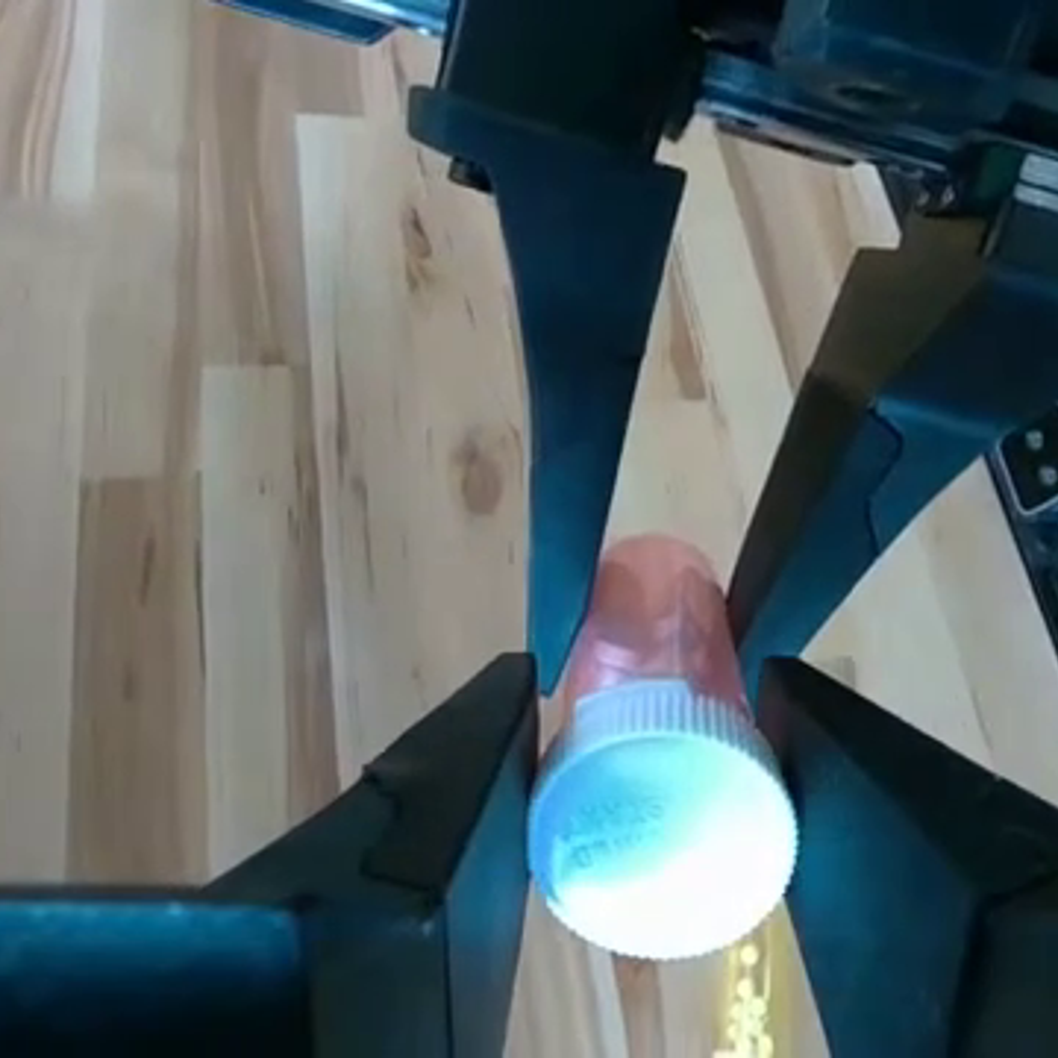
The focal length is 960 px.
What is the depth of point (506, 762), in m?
0.078
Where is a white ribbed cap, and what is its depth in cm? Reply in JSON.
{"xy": [665, 824], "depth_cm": 8.5}
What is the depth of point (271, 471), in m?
0.376
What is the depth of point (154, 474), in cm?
36.4
